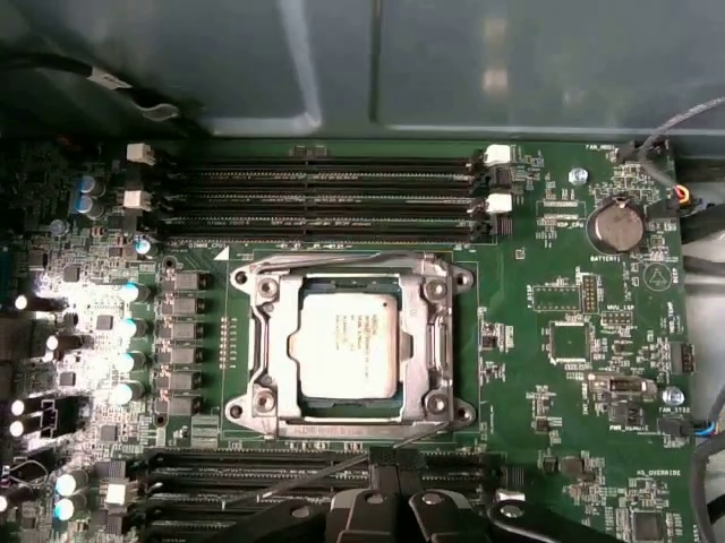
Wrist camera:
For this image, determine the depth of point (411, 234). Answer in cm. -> 19.2
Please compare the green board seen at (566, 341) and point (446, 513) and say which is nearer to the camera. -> point (446, 513)
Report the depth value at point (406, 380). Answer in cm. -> 17.9
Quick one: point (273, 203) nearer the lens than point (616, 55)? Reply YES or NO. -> NO
